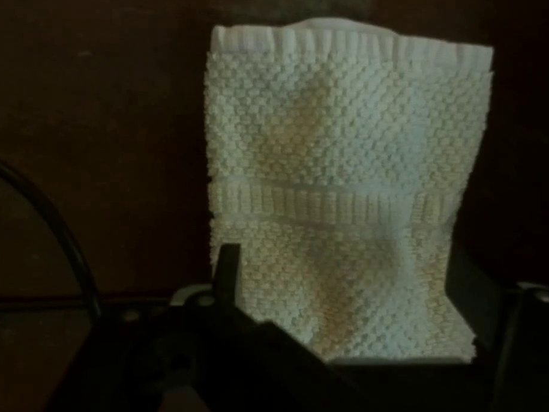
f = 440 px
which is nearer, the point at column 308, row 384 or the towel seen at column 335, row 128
the point at column 308, row 384

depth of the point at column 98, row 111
188 millimetres

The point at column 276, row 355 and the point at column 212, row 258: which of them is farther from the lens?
the point at column 212, row 258

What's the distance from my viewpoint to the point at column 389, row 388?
89 millimetres

